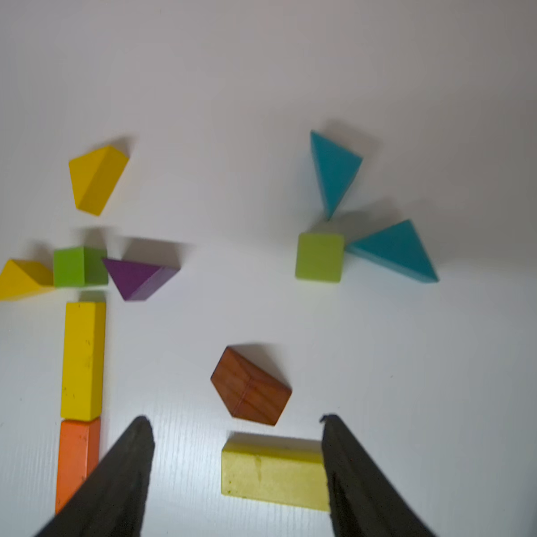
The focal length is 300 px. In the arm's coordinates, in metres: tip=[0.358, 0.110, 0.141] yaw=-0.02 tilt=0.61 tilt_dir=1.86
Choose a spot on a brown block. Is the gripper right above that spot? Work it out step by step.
Brown block: pixel (253, 396)
Going straight down, the gripper lands at: (271, 356)
Error right in the picture ≈ -0.011 m
Error up in the picture ≈ -0.022 m
Picture right, in the arm's axes = (cos(yaw), sin(yaw)) = (cos(-0.02), sin(-0.02)) = (1.000, -0.020)
Picture up, in the arm's axes = (-sin(yaw), cos(yaw)) = (0.020, 1.000)
Move = error right · picture right + error up · picture up = -0.011 · (1.000, -0.020) + (-0.022) · (0.020, 1.000) = (-0.011, -0.022) m
New position = tip + move = (0.358, 0.110) + (-0.011, -0.022) = (0.347, 0.088) m
Distance to move = √((-0.011)² + (-0.022)²) = 0.025 m
Lined up (within 0.02 m)? 0.025 ≥ 0.02, so no
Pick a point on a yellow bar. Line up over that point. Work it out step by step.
Yellow bar: pixel (83, 314)
Going straight down, the gripper lands at: (271, 356)
Error right in the picture ≈ -0.157 m
Error up in the picture ≈ 0.027 m
Picture right, in the arm's axes = (cos(yaw), sin(yaw)) = (cos(-0.02), sin(-0.02)) = (1.000, -0.020)
Picture up, in the arm's axes = (-sin(yaw), cos(yaw)) = (0.020, 1.000)
Move = error right · picture right + error up · picture up = -0.157 · (1.000, -0.020) + 0.027 · (0.020, 1.000) = (-0.156, 0.030) m
New position = tip + move = (0.358, 0.110) + (-0.156, 0.030) = (0.202, 0.140) m
Distance to move = √((-0.156)² + 0.030²) = 0.159 m
Lined up before the move (within 0.02 m)? 0.159 ≥ 0.02, so no
